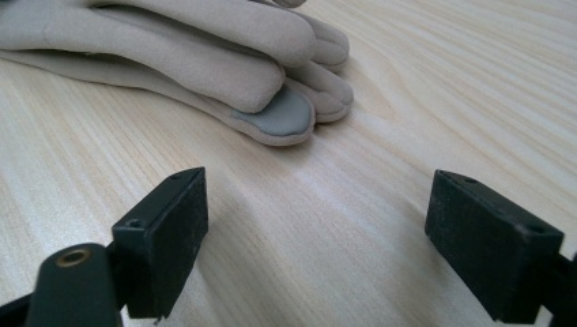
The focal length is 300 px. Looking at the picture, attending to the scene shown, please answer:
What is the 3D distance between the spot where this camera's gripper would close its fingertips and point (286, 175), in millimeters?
10

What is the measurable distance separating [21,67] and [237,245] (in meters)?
0.145

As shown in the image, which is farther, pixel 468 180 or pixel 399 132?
pixel 399 132

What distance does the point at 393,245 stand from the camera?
0.101m

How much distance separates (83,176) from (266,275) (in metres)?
0.081

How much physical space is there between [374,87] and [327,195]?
59mm

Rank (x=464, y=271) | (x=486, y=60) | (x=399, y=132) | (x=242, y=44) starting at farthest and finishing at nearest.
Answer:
(x=486, y=60) → (x=399, y=132) → (x=242, y=44) → (x=464, y=271)

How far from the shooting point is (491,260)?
66mm

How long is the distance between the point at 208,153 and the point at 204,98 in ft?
0.076

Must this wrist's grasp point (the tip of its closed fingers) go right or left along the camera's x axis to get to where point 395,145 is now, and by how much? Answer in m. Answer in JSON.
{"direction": "right", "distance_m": 0.035}

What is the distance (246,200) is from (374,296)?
2.10 inches

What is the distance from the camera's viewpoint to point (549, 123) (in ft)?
0.414

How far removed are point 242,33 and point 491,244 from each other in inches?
3.57

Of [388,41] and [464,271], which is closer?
[464,271]

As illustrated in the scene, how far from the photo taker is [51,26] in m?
0.117

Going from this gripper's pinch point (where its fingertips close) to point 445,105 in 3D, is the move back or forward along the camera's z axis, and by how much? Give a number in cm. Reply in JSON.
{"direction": "forward", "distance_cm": 1.9}

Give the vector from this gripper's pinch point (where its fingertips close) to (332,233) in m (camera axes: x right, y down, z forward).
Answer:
(0.007, 0.018, -0.009)

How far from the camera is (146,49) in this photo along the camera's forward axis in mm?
110

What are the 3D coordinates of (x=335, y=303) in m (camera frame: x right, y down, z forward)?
(0.015, 0.044, 0.092)

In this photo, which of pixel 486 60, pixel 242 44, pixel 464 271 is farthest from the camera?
pixel 486 60

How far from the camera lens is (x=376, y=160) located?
0.117 metres

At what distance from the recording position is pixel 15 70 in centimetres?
14.5

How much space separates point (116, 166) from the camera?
0.382 ft

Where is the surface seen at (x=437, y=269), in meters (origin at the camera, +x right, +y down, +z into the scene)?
(0.049, 0.035, 0.097)

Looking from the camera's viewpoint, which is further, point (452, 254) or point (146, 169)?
point (146, 169)

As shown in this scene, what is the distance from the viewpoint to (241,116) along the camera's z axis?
4.48 inches

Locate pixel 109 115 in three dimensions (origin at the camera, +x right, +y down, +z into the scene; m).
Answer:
(-0.078, -0.021, 0.129)
